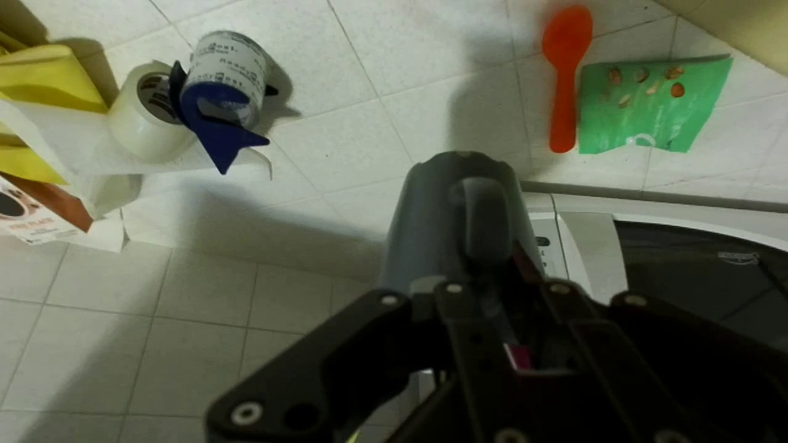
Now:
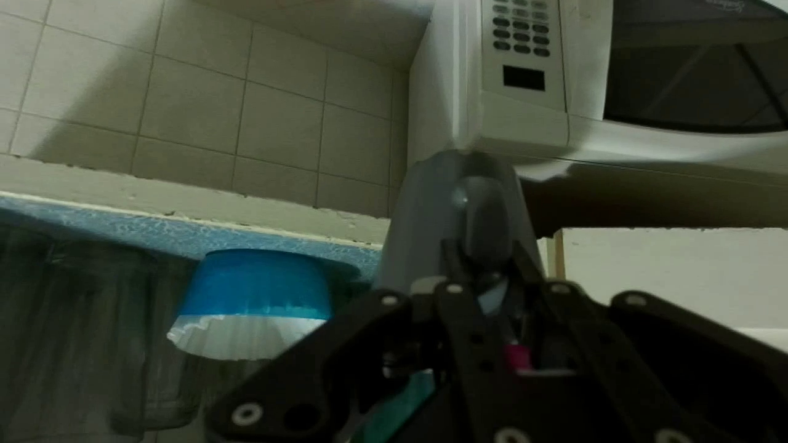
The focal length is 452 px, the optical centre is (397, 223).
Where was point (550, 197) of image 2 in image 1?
out of view
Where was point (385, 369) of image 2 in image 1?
on the gripper
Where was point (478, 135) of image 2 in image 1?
out of view
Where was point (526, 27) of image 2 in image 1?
hidden
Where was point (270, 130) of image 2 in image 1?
hidden
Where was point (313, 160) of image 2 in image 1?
hidden
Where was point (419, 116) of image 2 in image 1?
hidden
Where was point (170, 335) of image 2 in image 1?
out of view
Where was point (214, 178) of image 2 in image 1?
out of view
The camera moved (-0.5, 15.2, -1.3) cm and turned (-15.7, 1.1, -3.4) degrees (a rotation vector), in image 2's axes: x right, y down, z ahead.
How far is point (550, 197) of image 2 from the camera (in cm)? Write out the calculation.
In image 1: out of view, so can't triangulate
Estimated depth ≈ 47.9 cm
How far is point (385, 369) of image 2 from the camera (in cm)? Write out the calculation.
In image 1: it moves with the camera, so can't triangulate
Estimated depth ≈ 12.1 cm
